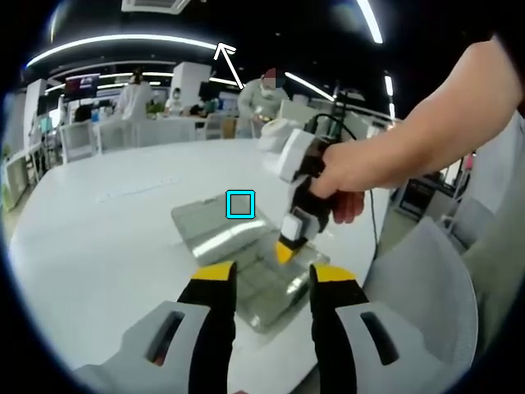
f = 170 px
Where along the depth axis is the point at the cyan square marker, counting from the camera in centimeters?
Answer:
The depth is 35.4 centimeters.
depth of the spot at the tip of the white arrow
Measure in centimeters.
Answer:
It's 298.1 centimeters away.
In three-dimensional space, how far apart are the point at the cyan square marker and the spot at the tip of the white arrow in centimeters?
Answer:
452.7 centimeters
